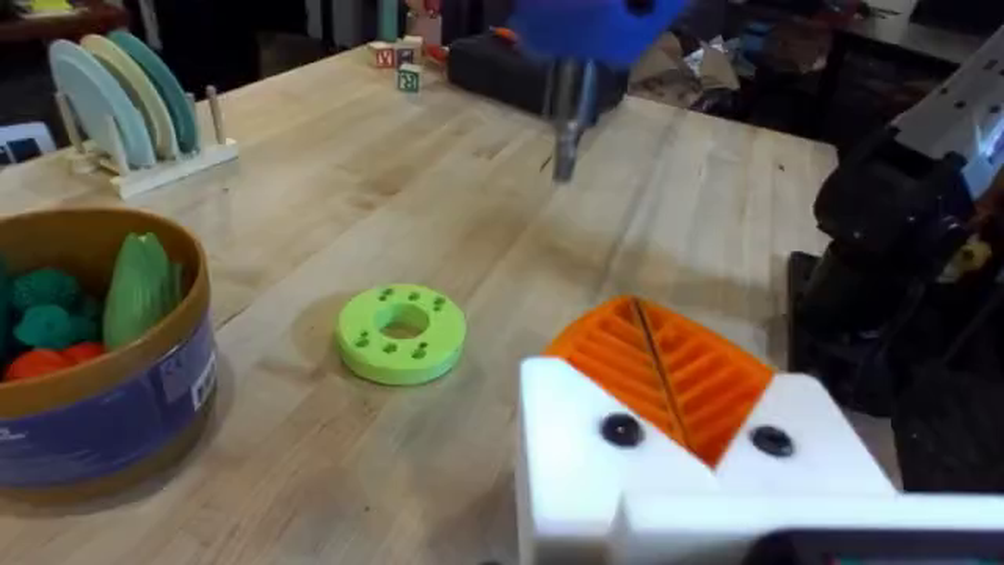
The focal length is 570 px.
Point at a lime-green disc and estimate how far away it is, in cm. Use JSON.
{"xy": [402, 327], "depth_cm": 41.4}
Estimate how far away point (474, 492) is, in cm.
31.7
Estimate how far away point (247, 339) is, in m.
0.388
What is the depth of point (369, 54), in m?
0.931
